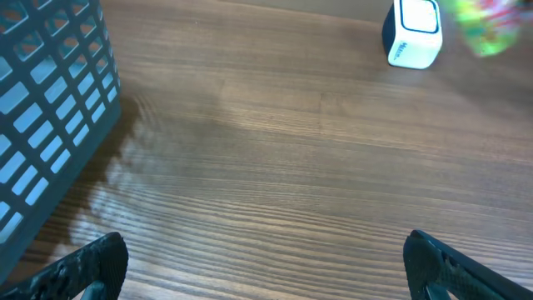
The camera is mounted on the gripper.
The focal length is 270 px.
tool tip to the grey basket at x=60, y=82 = 26 cm
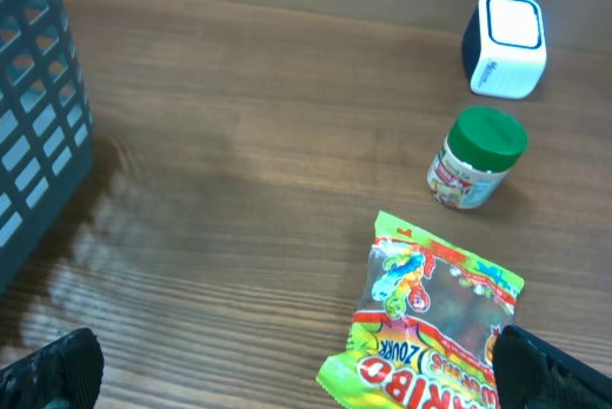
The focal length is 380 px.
tool tip to the grey basket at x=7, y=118 = 27 cm
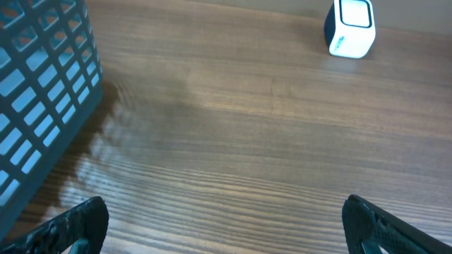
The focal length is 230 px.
tool tip to the grey basket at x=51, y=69 = 26 cm
